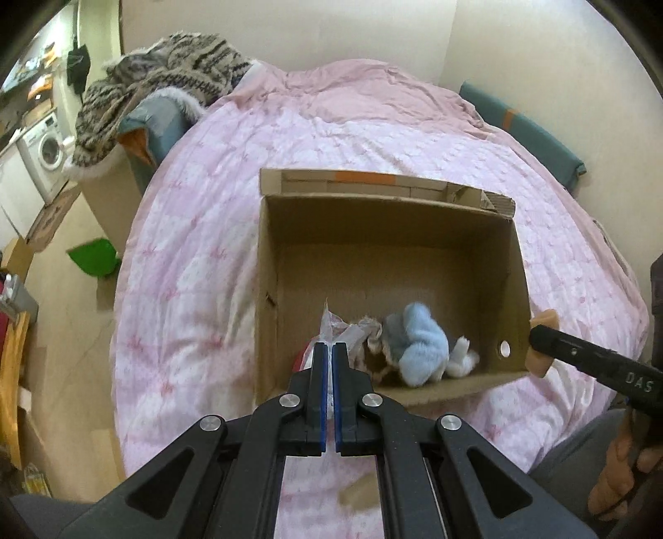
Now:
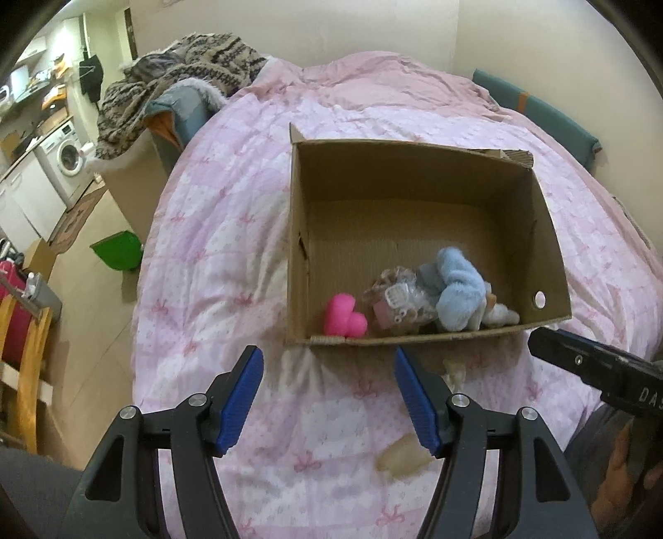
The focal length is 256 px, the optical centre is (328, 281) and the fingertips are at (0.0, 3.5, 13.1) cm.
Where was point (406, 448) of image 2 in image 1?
[367, 486]
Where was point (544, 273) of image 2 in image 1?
[511, 324]
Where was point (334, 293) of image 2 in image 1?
[302, 340]
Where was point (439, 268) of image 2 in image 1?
[405, 324]
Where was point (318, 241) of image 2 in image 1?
[286, 286]
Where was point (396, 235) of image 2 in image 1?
[366, 281]
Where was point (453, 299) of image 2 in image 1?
[416, 358]
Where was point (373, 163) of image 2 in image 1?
[345, 215]
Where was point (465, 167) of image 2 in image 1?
[442, 217]
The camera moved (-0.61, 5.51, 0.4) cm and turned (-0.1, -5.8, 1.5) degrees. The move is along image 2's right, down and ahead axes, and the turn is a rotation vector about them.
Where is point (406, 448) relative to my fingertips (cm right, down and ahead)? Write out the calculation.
Same point in image 1: (367, 486)
Lens distortion: too large to triangulate
Depth ~ 18.2 cm
Right of the camera ~ 6.9 cm
Down from the camera ~ 14.6 cm
From the fingertips = (right, down, depth) - fingertips = (6.9, 14.6, 18.2) - (0.0, 3.5, 13.1) = (6.9, 11.1, 5.1) cm
Between the fingers? no
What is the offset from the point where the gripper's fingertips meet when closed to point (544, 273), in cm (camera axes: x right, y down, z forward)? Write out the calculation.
Same point in image 1: (511, 324)
Lens distortion: too large to triangulate
Depth ~ 21.7 cm
Right of the camera ~ 24.9 cm
Down from the camera ~ -1.0 cm
From the fingertips = (right, down, depth) - fingertips = (24.9, -1.0, 21.7) - (0.0, 3.5, 13.1) = (24.9, -4.5, 8.6) cm
Between the fingers? no
